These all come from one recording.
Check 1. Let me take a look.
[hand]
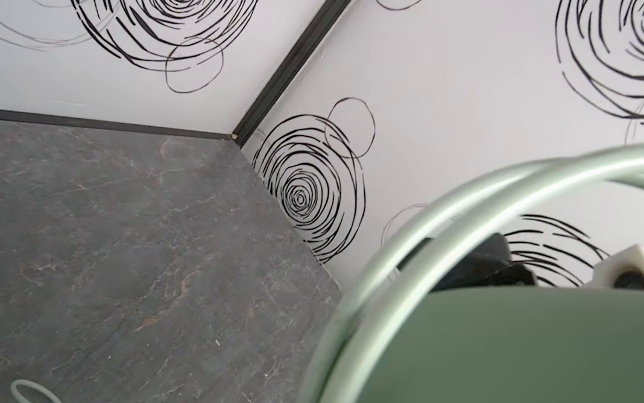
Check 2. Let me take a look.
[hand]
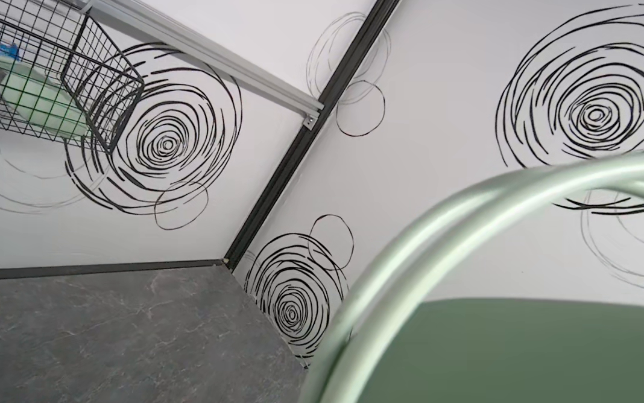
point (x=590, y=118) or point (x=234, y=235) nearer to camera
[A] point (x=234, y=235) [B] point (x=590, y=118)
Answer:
[B]
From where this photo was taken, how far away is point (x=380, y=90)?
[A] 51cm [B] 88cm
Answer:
[B]
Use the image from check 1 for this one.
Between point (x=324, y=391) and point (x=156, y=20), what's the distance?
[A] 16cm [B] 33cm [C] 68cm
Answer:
[C]
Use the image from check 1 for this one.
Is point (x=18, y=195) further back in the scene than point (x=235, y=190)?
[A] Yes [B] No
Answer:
[B]
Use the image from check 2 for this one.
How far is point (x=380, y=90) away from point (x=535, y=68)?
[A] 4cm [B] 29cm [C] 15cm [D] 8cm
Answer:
[B]
